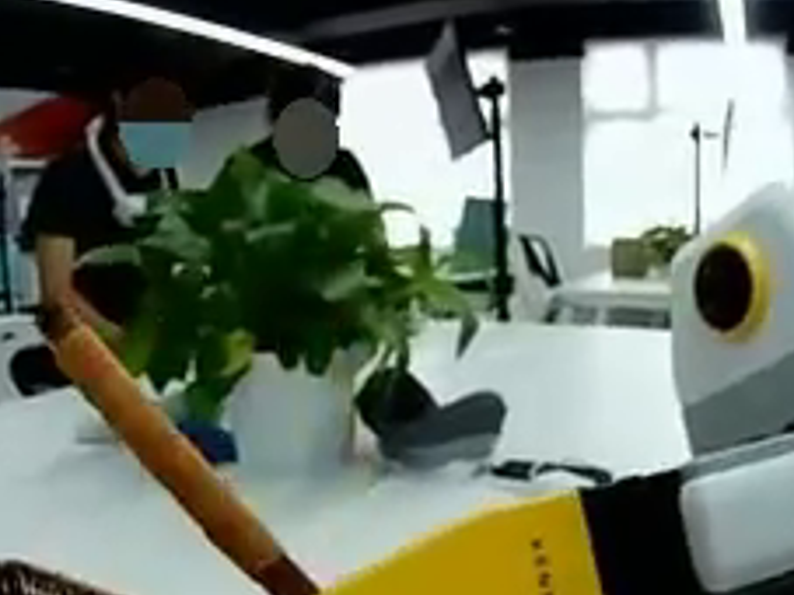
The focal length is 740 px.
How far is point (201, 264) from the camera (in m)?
0.655
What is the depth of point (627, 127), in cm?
460.9
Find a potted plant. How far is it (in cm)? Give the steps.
Location: (278, 288)
Edges: (183, 389), (387, 203)
Size in pixels = sqrt((387 - 183)^2 + (389 - 203)^2) = 276 px
Actual size ≈ 26.0 cm
Depth = focal length * actual size / size in pixels = 740 * 26.0 / 276 = 69.7 cm
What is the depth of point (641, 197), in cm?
472.6
